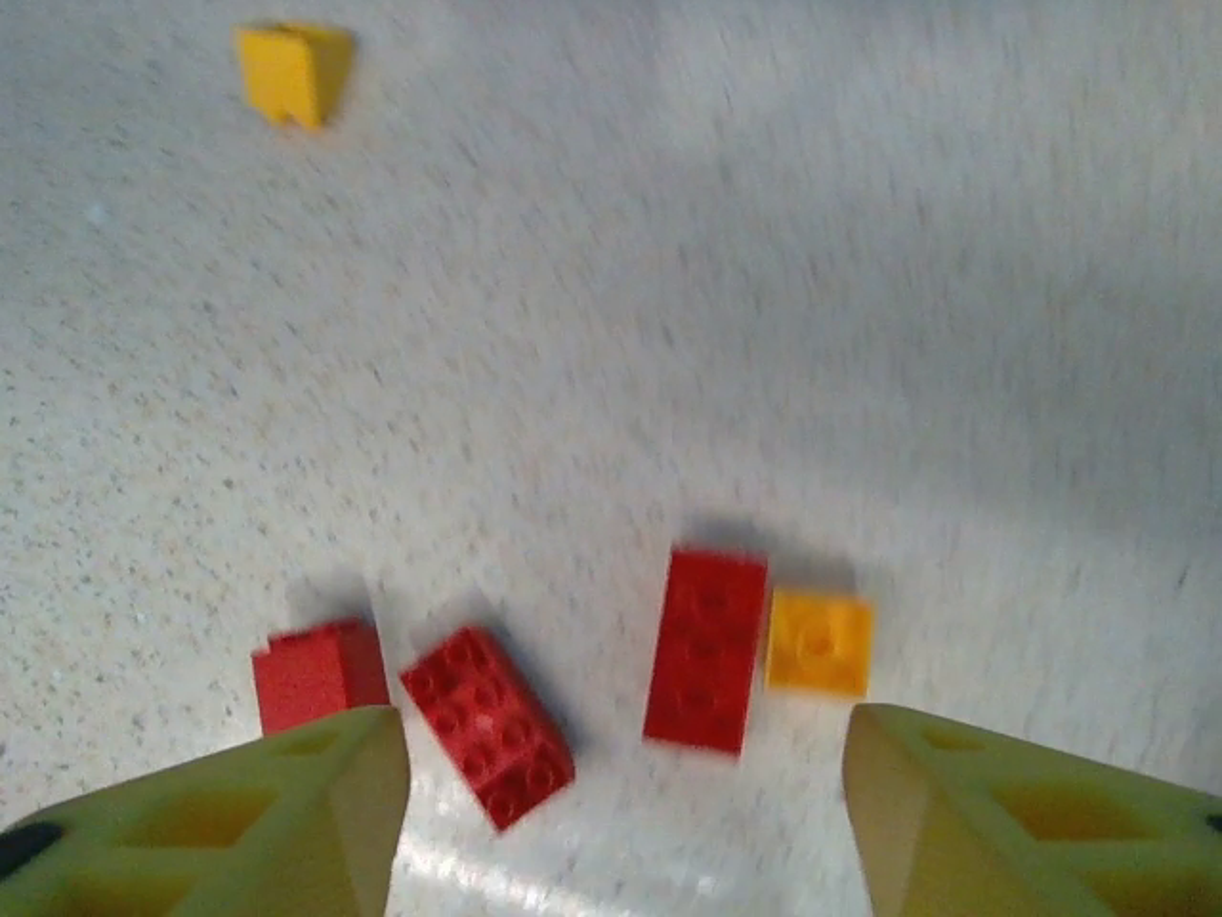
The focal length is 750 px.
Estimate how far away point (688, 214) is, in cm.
28.3
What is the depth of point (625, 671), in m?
0.264
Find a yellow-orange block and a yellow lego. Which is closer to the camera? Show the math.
Yellow-orange block: pixel (816, 631), depth: about 23.7 cm
Yellow lego: pixel (294, 62), depth: about 28.5 cm
Comparison: 23.7 < 28.5
Answer: yellow-orange block
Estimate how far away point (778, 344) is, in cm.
27.2
